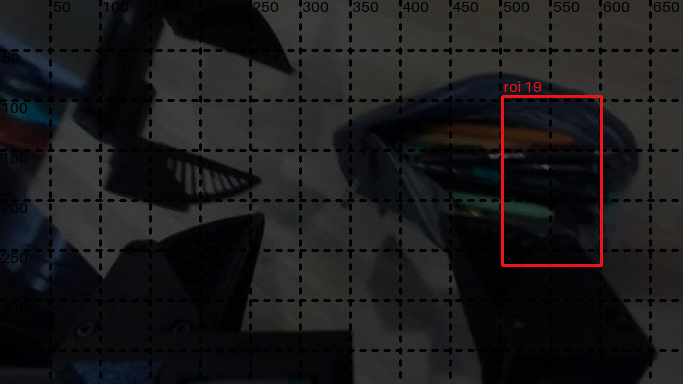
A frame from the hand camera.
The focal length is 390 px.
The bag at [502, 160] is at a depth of 29 cm.
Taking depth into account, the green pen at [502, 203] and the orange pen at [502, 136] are 5 cm apart.
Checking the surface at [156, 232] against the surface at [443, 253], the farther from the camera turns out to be the surface at [156, 232].
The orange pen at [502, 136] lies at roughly 30 cm from the camera.
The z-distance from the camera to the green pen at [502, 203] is 30 cm.
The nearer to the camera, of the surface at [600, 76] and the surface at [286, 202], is the surface at [600, 76].
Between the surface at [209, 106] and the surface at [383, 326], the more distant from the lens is the surface at [209, 106].
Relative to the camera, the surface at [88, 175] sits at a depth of 59 cm.
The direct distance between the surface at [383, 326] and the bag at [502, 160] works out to 18 cm.
